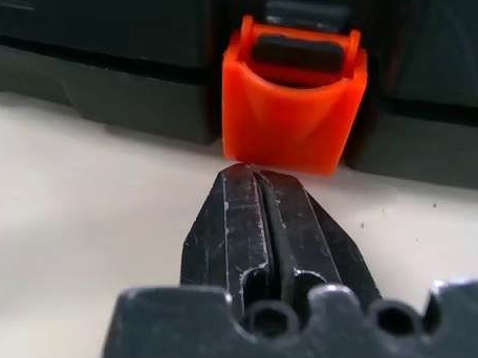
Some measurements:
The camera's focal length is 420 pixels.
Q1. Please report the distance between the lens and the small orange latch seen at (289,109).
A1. Roughly 7.6cm

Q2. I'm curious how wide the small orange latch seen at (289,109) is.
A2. Roughly 2.6cm

